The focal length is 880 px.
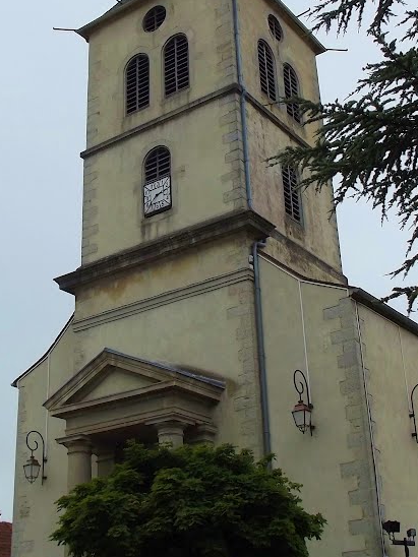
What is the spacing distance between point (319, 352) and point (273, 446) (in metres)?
2.04

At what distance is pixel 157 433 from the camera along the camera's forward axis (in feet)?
58.8

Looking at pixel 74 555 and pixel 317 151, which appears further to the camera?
pixel 74 555

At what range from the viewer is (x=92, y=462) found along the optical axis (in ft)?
63.5

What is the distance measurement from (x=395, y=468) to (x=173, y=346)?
215 inches

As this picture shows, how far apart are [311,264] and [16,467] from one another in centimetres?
865

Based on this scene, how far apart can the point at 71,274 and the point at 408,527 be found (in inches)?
398

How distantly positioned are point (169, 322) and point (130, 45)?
9241 millimetres

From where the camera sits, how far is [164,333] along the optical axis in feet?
64.9

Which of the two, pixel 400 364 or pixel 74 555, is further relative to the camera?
pixel 400 364

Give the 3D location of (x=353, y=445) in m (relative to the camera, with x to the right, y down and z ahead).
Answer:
(2.63, 3.04, 16.13)

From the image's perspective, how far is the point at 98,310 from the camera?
70.5 feet

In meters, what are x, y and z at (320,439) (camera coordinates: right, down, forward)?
(2.10, 3.01, 16.60)

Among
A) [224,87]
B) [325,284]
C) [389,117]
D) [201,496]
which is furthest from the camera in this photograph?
[224,87]

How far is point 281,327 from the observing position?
17.9 m

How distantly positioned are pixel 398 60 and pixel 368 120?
2.11 ft

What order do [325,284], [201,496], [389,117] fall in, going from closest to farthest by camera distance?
[389,117], [201,496], [325,284]

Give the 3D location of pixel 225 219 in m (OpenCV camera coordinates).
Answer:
(0.36, -1.31, 19.39)

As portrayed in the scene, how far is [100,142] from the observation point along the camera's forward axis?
78.2 ft

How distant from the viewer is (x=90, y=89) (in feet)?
82.3

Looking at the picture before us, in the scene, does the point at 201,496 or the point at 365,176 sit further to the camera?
the point at 201,496

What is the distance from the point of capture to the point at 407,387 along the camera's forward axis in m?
18.7

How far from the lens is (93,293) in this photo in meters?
21.8
